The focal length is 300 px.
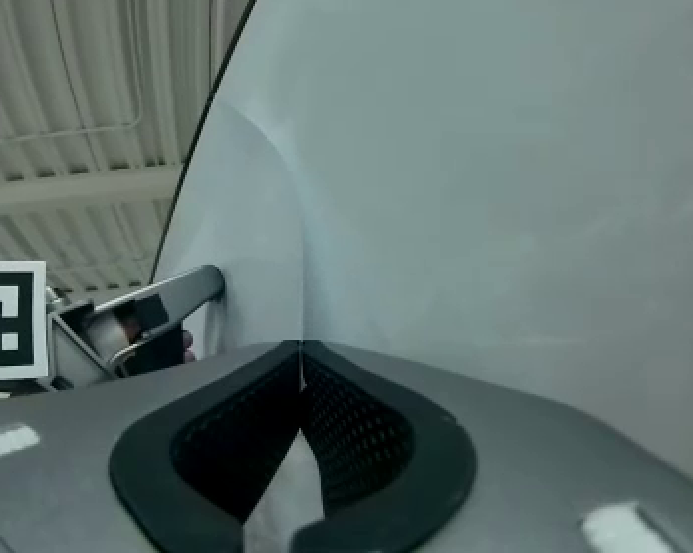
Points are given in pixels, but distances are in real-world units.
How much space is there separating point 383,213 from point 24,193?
87.90 inches

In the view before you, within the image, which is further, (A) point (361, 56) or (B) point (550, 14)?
(A) point (361, 56)

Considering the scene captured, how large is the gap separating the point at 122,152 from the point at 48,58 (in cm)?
68.0

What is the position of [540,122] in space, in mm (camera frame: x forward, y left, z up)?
(73, -58, 40)

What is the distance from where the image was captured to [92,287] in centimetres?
234.6

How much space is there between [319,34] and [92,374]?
24.1 centimetres

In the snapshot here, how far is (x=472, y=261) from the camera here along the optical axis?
3.74 inches

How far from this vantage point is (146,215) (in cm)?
185.6

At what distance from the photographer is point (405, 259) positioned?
0.374 feet

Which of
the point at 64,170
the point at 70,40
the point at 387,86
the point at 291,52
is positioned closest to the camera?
the point at 387,86

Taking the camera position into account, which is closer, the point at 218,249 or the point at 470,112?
the point at 470,112

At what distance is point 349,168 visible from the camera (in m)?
0.133

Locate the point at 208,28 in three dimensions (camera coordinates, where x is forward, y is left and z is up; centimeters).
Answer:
(99.3, 63.4, 114.4)

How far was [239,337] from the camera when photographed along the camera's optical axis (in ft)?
0.688

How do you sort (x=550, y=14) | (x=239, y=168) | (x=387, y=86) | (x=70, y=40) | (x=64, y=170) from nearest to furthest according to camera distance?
(x=550, y=14) → (x=387, y=86) → (x=239, y=168) → (x=70, y=40) → (x=64, y=170)

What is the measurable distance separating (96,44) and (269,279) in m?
1.599

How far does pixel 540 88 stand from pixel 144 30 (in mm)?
1602

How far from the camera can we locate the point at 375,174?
0.122 metres

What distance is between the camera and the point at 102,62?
880mm

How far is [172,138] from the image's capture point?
4.696 feet

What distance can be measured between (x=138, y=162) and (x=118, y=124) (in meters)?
0.301

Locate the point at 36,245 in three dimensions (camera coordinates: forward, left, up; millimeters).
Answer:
(1644, 2400, 81)

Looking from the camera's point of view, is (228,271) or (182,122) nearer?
(228,271)
